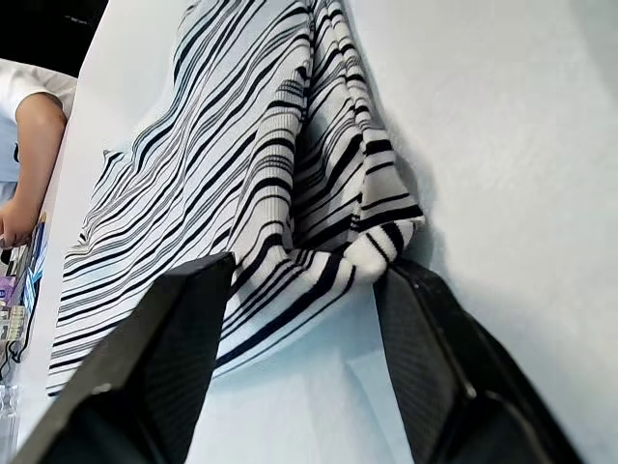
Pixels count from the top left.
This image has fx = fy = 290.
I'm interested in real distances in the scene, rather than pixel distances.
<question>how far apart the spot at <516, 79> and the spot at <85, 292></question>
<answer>311 mm</answer>
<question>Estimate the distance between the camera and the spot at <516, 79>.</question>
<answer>80 mm</answer>
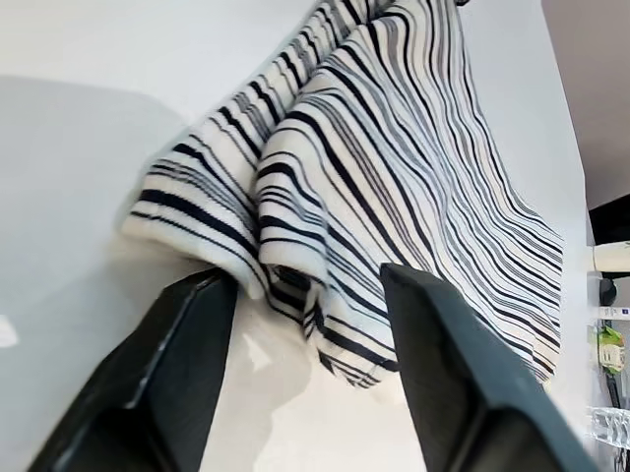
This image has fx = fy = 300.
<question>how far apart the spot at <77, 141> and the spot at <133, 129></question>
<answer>14 mm</answer>
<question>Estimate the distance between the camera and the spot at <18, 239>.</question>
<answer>67 mm</answer>
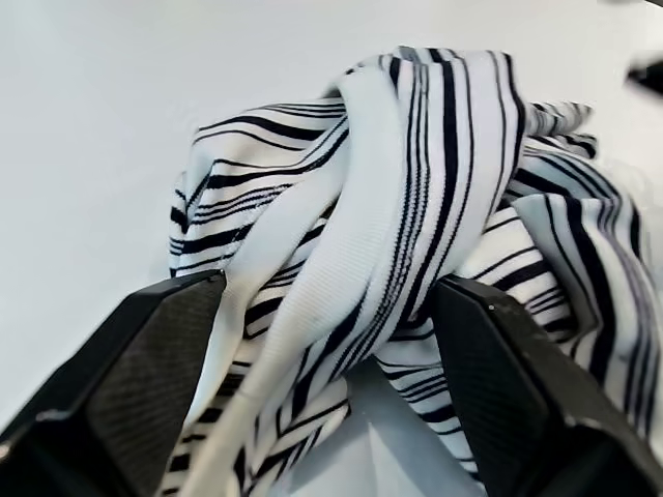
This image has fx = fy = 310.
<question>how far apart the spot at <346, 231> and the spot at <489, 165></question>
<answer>43 mm</answer>
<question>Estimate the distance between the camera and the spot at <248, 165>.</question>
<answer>108 mm</answer>
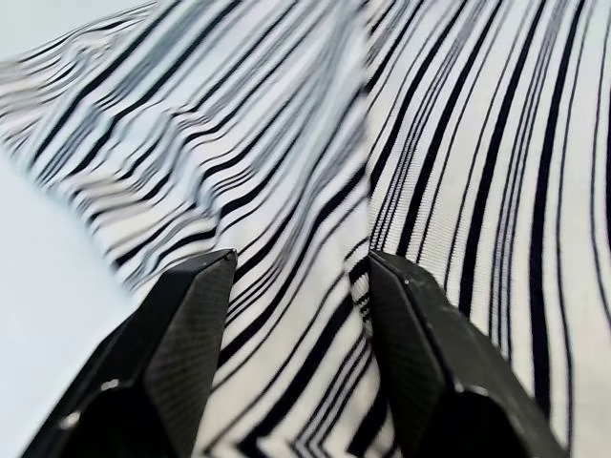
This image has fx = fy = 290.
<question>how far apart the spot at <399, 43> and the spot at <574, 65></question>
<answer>77 mm</answer>
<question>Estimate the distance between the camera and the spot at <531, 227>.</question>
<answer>93 mm</answer>
